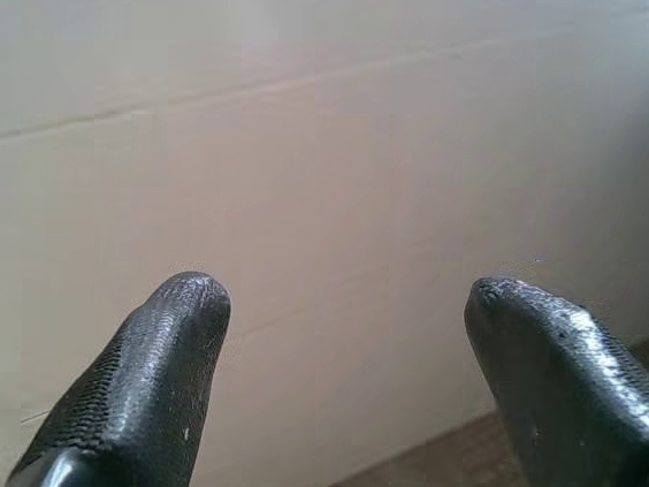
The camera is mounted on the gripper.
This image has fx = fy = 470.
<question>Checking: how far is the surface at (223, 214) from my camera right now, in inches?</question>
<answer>Approx. 15.2 in.</answer>
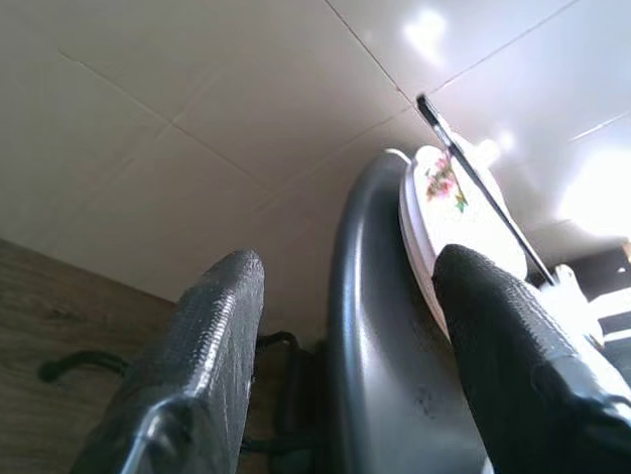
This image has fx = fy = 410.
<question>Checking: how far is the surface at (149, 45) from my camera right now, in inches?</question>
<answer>Approx. 17.0 in.</answer>
